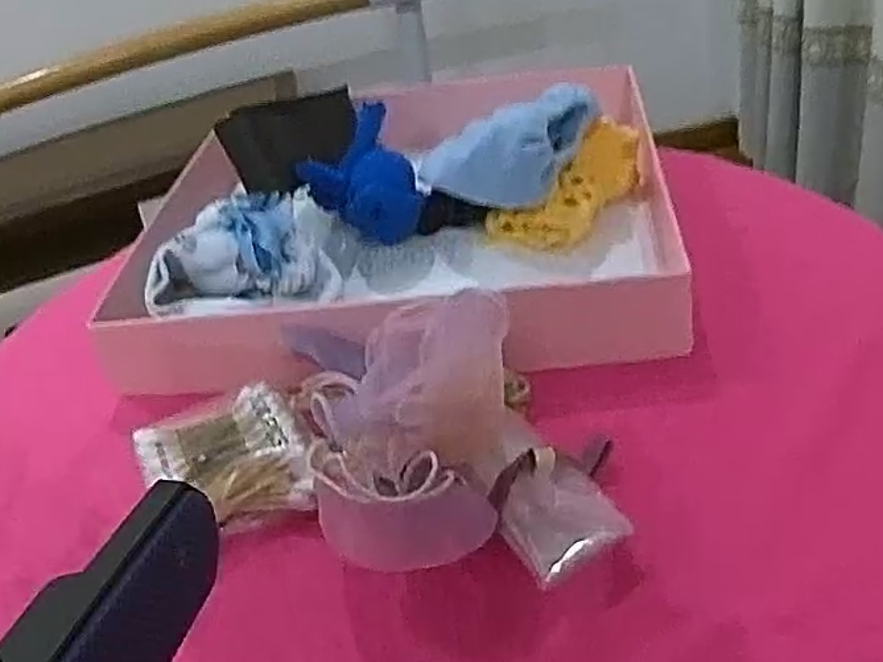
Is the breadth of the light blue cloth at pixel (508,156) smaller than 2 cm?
No
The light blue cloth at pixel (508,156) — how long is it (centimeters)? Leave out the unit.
8.8
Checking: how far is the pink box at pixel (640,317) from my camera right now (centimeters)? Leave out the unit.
34.7
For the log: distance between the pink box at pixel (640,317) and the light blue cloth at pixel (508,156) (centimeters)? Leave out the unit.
11.4
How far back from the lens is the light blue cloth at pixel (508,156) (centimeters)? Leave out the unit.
40.7
